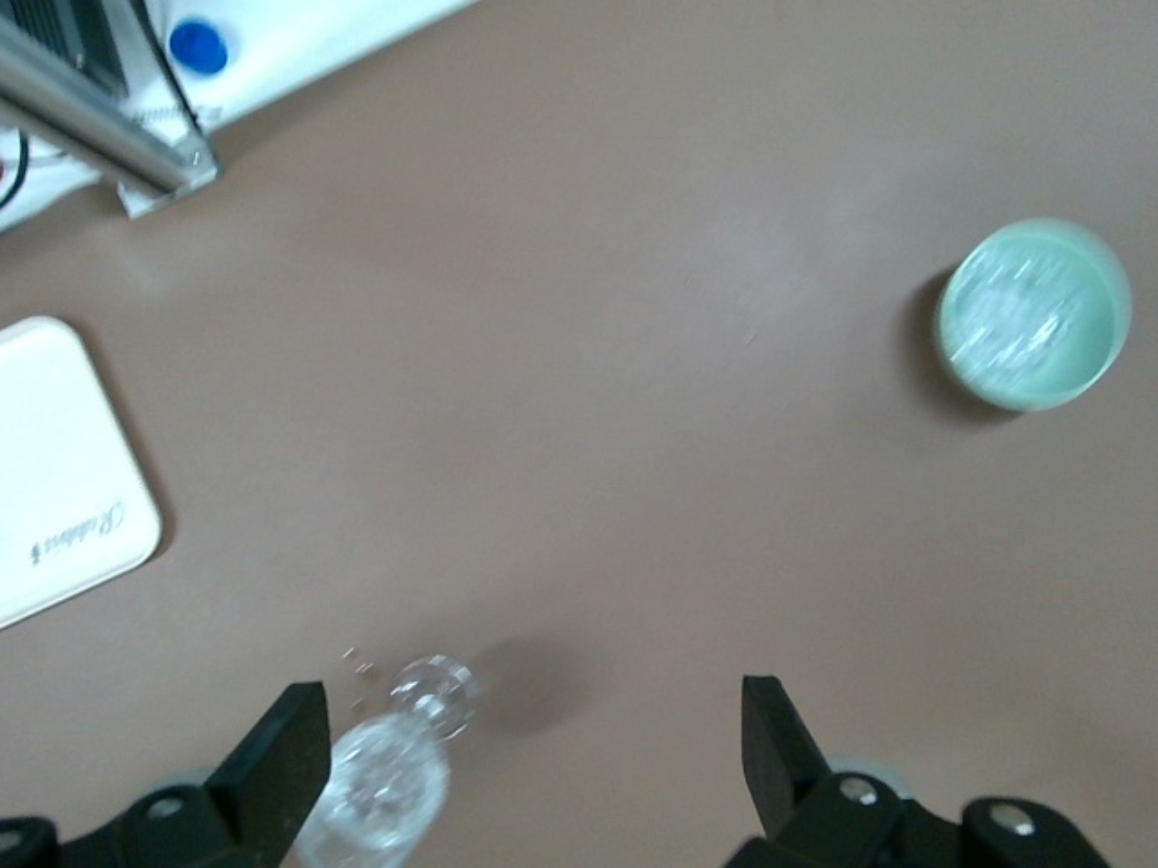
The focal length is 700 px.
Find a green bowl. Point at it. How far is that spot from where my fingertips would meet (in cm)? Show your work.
Where the fingertips would meet: at (537, 691), depth ~ 16.4 cm
Green bowl: at (1032, 326), depth ~ 53.9 cm
Ahead = object depth - fingertip depth = 53.9 - 16.4 = 37.5 cm
Right of the fingertips ~ 35.9 cm
Down from the fingertips ~ -14.6 cm
Total distance = sqrt(ahead**2 + right**2 + down**2) = sqrt(37.5**2 + 35.9**2 + (-14.6)**2) = 53.9 cm
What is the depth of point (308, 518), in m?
0.578
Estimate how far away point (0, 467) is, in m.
0.579
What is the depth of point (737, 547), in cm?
57.3
